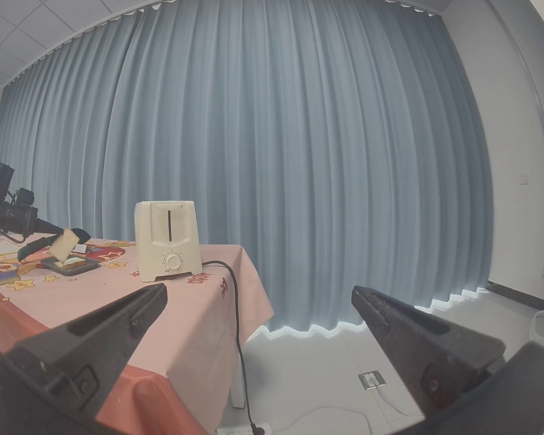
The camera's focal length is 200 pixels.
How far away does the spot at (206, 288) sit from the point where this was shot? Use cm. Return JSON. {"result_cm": 34.3}
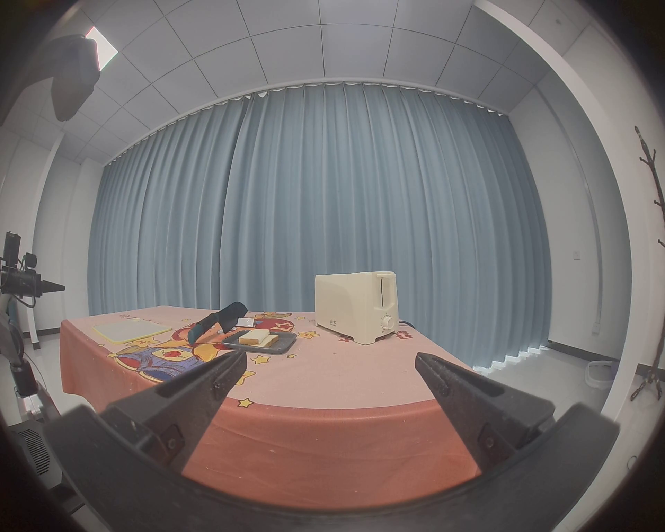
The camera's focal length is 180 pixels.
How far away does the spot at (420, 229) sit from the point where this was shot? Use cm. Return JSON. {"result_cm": 126.2}
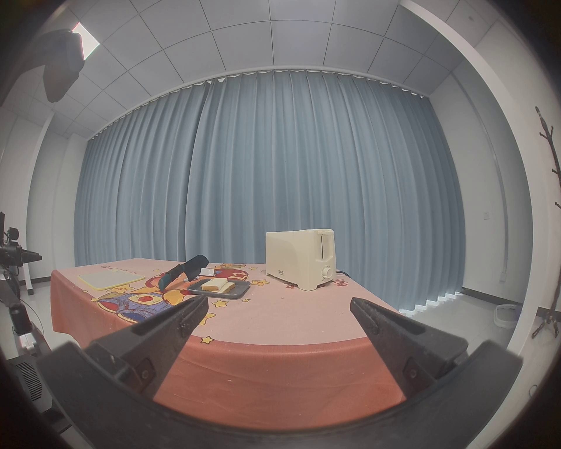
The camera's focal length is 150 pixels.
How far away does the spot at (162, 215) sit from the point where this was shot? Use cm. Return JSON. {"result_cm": 131.1}
